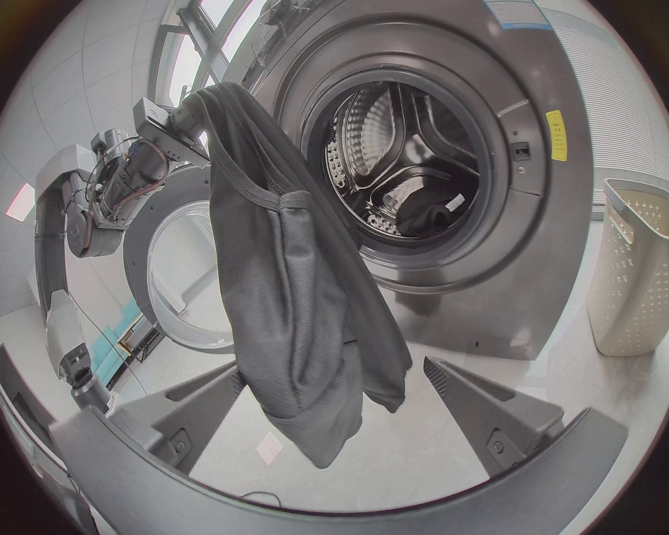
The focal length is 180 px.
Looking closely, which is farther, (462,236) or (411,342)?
(411,342)

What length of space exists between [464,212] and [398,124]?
1.010 ft

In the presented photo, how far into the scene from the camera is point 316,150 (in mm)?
300

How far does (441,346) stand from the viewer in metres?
0.430

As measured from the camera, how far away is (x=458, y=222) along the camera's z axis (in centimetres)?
27.8

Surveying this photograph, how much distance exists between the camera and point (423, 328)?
1.399 ft

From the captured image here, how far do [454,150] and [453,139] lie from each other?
30 millimetres

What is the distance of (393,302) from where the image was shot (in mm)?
425

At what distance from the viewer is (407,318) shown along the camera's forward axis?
43.7 centimetres

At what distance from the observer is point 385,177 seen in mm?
516

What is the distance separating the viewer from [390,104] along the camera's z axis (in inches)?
14.23

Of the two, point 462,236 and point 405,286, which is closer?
point 462,236

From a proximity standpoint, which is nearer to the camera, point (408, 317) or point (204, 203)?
point (204, 203)

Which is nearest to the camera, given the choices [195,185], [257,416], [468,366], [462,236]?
[462,236]

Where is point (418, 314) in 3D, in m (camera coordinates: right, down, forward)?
(0.199, 0.113, 0.400)

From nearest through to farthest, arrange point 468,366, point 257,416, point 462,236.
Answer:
1. point 462,236
2. point 468,366
3. point 257,416

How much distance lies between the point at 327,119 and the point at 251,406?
0.882 m

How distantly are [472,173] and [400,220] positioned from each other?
0.833 feet

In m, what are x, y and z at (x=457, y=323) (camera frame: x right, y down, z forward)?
(0.269, 0.125, 0.342)

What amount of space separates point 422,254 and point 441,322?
188 millimetres

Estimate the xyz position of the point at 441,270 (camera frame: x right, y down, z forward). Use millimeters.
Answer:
(188, 5, 293)

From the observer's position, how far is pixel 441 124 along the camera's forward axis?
329 mm

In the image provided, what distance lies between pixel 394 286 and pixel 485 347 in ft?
0.912
